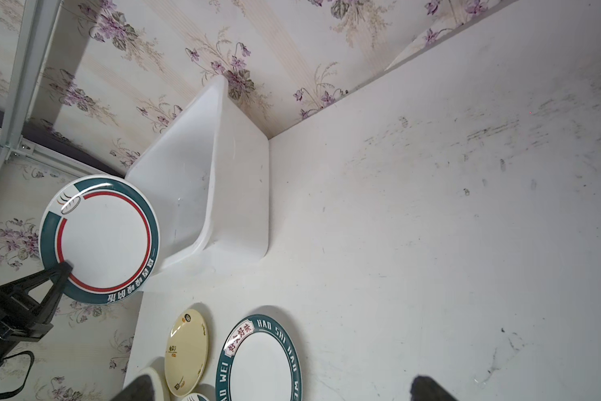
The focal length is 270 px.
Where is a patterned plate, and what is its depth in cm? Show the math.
Position in the image: (98, 222)
Edges: (62, 189), (137, 288)
Apparent size = √((137 - 62)² + (288 - 189)²) = 124 px
Physical size ≈ 18.0 cm
Depth = focal length · physical size / apparent size = 270 · 18.0 / 124 = 39.2 cm
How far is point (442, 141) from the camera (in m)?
0.333
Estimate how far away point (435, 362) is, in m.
0.274
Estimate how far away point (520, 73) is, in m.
0.296
